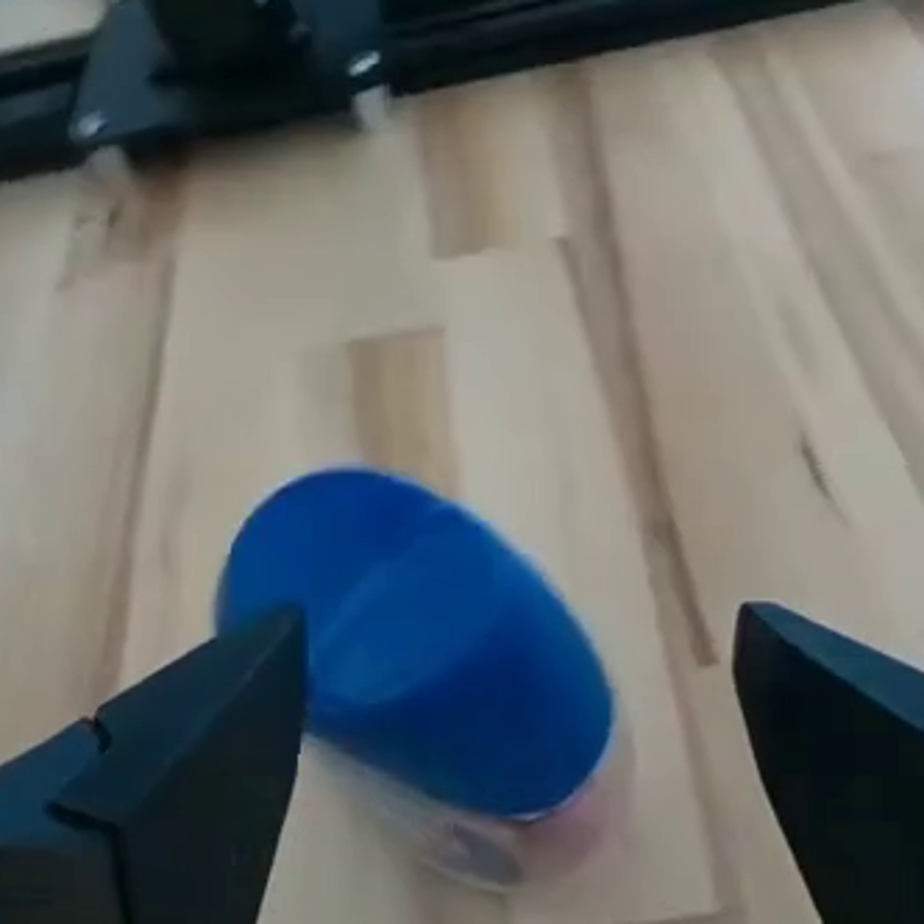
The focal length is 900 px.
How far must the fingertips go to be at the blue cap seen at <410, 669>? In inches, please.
0.8in.

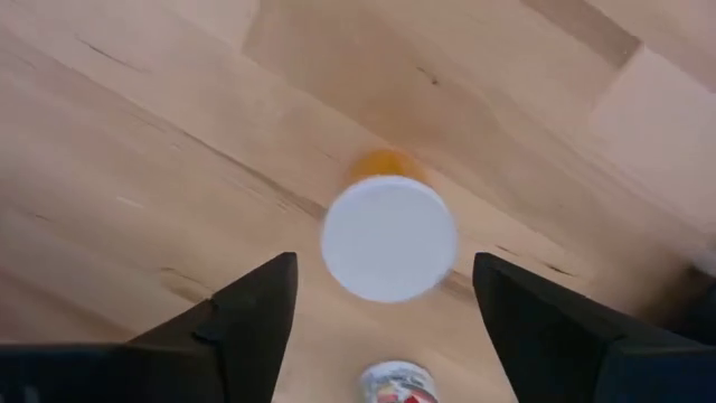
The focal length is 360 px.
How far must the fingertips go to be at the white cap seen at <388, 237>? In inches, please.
0.5in.

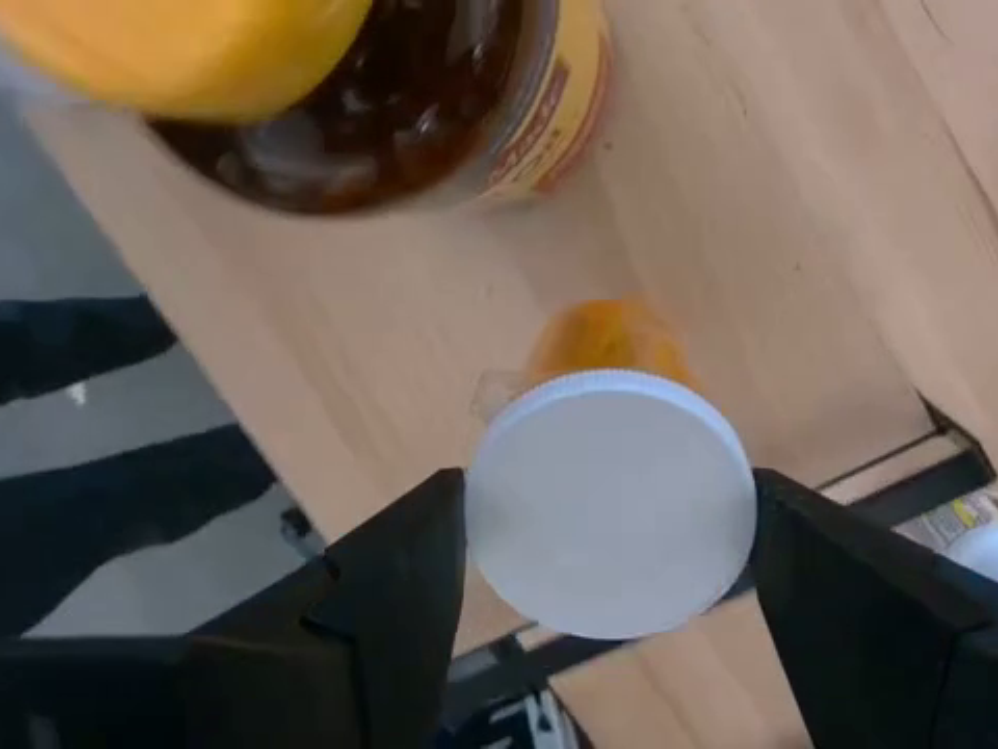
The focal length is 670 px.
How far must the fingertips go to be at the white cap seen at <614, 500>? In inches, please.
0.3in.

